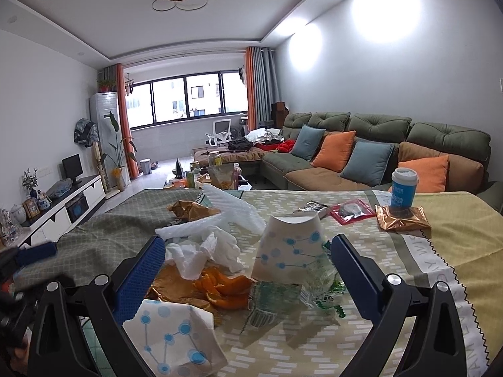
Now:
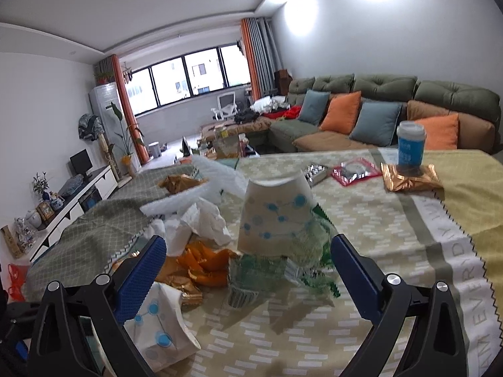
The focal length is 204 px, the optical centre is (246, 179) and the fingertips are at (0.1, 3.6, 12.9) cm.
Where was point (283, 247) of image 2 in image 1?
[296, 275]
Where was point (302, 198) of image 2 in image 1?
[317, 234]
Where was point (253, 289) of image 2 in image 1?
[273, 311]
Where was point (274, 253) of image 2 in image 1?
[287, 280]
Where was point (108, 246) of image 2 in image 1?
[113, 262]
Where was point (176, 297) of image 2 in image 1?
[210, 318]
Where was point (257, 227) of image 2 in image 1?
[274, 258]
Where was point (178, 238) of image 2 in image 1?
[195, 264]
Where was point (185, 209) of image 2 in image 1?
[199, 235]
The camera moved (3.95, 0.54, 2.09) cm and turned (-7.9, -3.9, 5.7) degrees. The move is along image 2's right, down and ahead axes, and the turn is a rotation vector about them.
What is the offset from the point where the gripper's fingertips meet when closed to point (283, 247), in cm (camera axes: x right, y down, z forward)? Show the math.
In image 1: (296, 275)
Lens distortion: too large to triangulate
Depth ~ 18.3 cm
Right of the camera ~ 3.5 cm
Down from the camera ~ 6.4 cm
Offset = (right, down, depth) - fingertips = (3.5, 6.4, 18.3) - (0.1, 3.6, 12.9) = (3.4, 2.8, 5.4) cm
Between the fingers? no
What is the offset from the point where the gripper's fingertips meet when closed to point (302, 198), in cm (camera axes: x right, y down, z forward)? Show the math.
In image 1: (317, 234)
Lens distortion: too large to triangulate
Depth ~ 17.0 cm
Right of the camera = (x - centre x) * depth / focal length = (302 - 246) * 17.0 / 204 = 4.7 cm
Down from the camera = (y - centre y) * depth / focal length = (198 - 179) * 17.0 / 204 = 1.6 cm
Offset = (right, down, depth) - fingertips = (4.7, 1.6, 17.0) - (0.1, 3.6, 12.9) = (4.6, -2.0, 4.1) cm
Between the fingers? no
